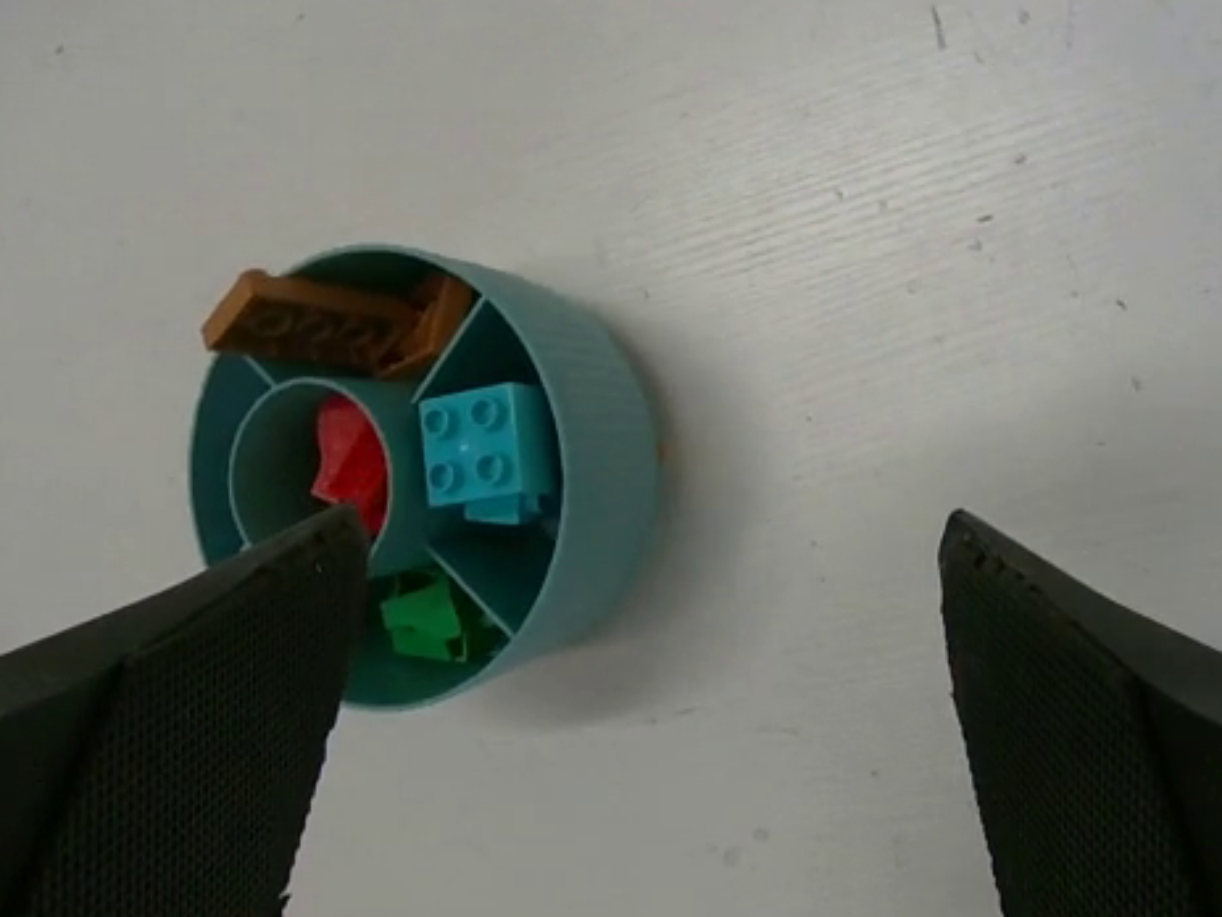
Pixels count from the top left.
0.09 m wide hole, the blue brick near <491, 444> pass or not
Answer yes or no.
yes

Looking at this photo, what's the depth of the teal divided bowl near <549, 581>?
0.305 m, roughly.

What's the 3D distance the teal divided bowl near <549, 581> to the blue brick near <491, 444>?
Around 0.045 m, point to point.

